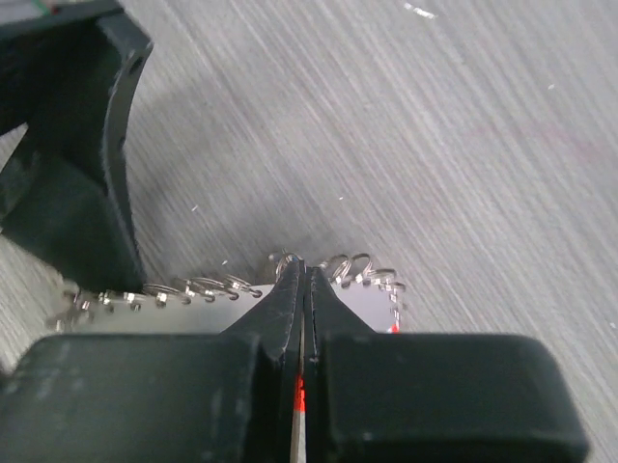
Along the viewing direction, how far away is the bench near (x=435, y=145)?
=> 247 millimeters
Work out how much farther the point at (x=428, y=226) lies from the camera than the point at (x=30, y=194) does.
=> 105 millimeters
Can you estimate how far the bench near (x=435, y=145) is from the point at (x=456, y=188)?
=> 32 millimeters
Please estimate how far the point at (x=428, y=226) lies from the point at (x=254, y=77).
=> 141 millimeters
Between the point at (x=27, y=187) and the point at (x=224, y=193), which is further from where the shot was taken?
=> the point at (x=224, y=193)
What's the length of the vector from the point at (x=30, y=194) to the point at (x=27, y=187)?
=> 3 millimeters
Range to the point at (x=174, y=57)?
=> 218 millimeters
